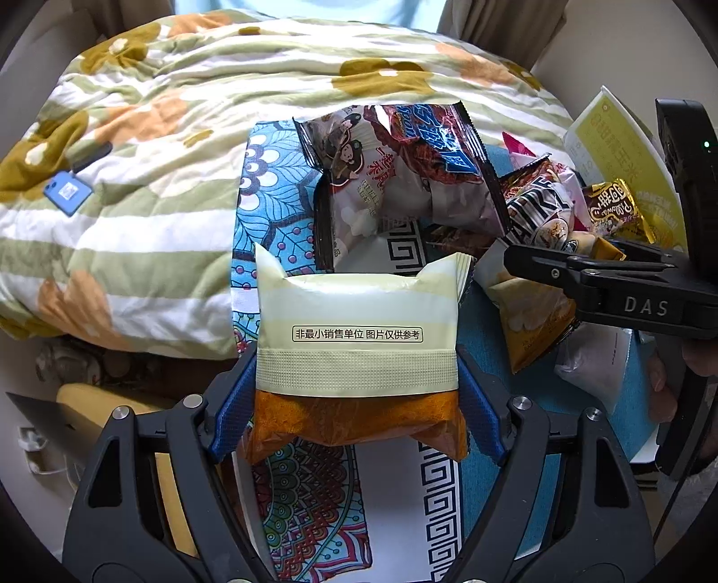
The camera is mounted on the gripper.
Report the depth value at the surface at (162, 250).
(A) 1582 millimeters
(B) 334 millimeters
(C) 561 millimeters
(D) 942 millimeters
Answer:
B
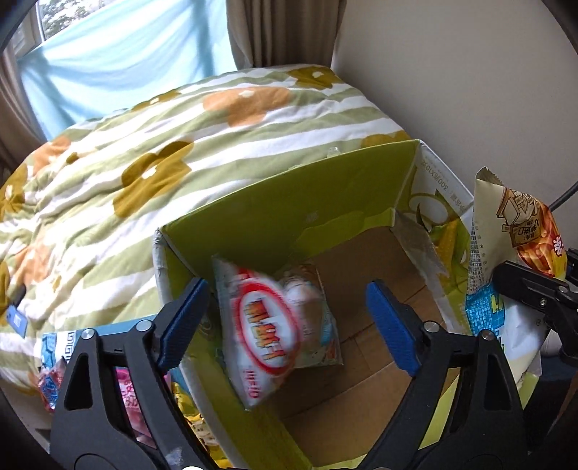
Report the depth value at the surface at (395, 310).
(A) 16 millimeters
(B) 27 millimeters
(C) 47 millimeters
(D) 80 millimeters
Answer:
D
